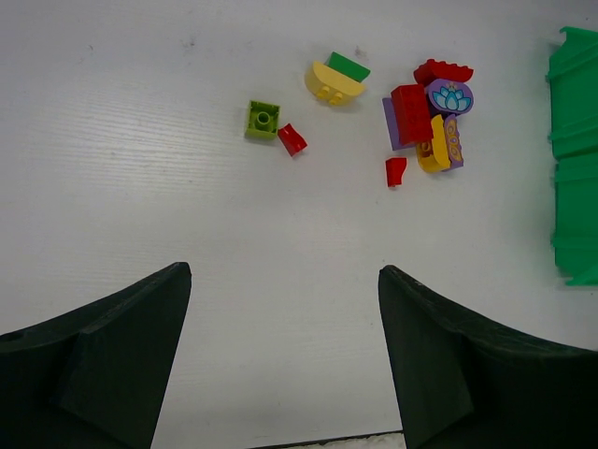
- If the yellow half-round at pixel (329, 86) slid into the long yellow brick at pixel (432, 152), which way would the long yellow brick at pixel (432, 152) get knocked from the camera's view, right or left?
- Right
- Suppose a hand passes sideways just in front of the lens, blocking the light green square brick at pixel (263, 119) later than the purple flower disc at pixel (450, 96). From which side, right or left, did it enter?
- Right
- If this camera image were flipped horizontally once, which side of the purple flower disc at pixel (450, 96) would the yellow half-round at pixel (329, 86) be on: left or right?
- Right
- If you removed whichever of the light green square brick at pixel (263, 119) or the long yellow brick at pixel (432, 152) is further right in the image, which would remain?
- The light green square brick
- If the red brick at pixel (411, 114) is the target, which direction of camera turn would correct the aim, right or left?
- Right
